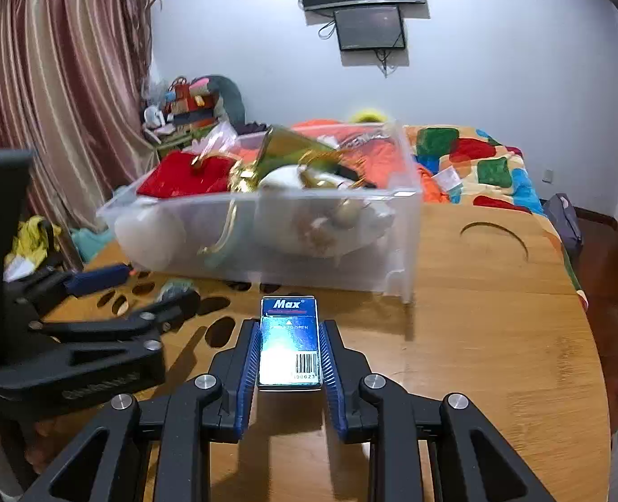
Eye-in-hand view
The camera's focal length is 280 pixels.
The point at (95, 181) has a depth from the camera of 141.0 centimeters.
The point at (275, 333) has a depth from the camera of 11.6 centimeters.
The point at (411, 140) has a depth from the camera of 87.8 centimeters.
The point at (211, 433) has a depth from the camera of 6.0 centimeters.
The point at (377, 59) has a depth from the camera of 136.2 centimeters.
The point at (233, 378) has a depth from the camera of 7.7 centimeters.
